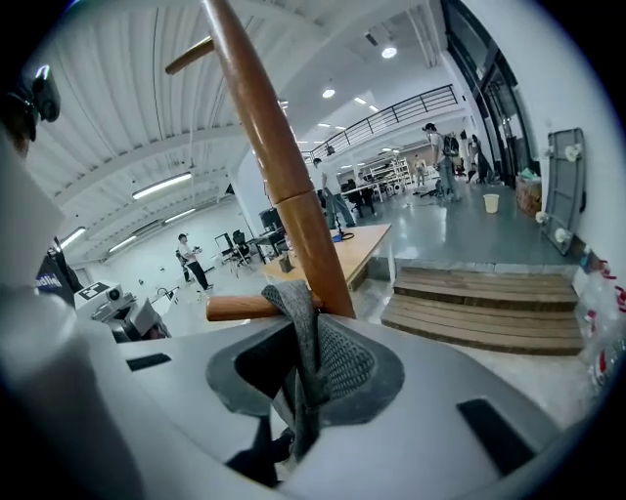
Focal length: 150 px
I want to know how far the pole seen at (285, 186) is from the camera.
Roughly 10.2 centimeters.
